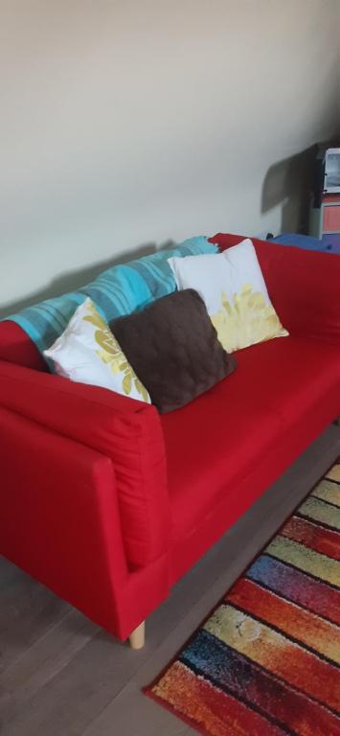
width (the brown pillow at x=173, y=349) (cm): 38
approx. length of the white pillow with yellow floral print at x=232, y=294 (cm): 45
